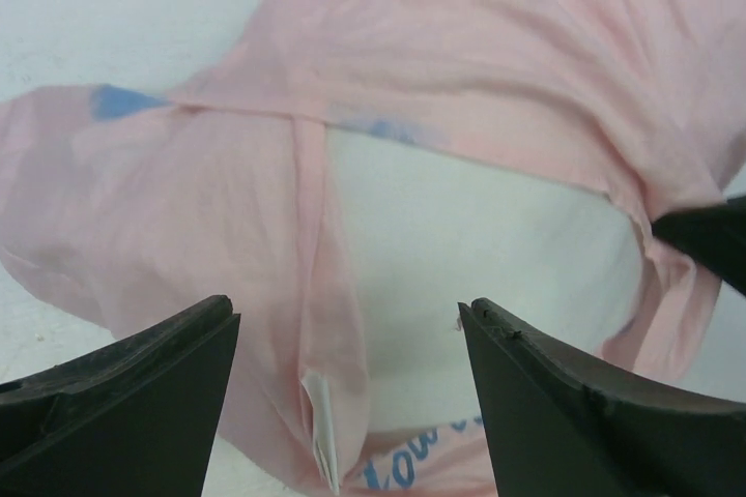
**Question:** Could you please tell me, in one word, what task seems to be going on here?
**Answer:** Folding

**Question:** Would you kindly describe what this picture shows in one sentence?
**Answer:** A crumpled piece of pink fabric with some blue markings lies on a white surface, with dark gripper fingers in the foreground and another dark tip touching the fabric at the right.

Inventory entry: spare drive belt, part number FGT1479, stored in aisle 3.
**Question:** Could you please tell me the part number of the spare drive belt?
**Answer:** The part number is FGT1479.

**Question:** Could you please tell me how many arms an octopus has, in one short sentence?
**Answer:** An octopus has eight arms.

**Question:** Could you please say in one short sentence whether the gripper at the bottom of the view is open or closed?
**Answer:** The gripper is open.

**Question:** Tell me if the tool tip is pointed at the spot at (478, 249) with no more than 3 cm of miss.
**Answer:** no

